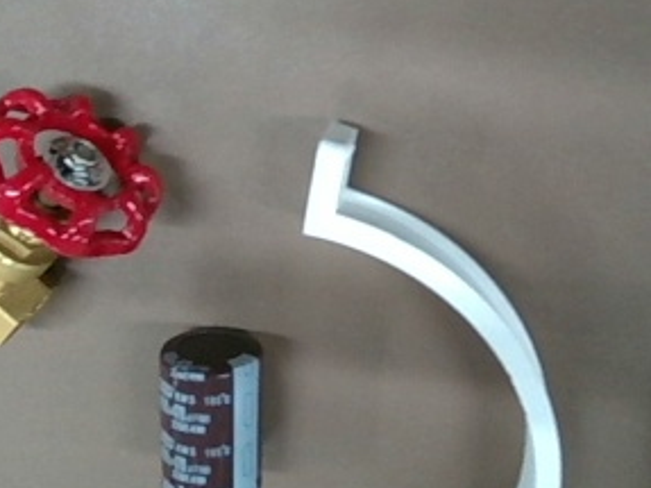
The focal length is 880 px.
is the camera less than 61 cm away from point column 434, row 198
yep
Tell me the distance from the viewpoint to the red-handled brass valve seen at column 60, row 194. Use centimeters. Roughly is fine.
22
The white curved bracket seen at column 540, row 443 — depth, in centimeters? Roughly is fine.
24
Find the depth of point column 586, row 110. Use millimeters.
236
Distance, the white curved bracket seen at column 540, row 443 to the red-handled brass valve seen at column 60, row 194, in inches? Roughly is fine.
6
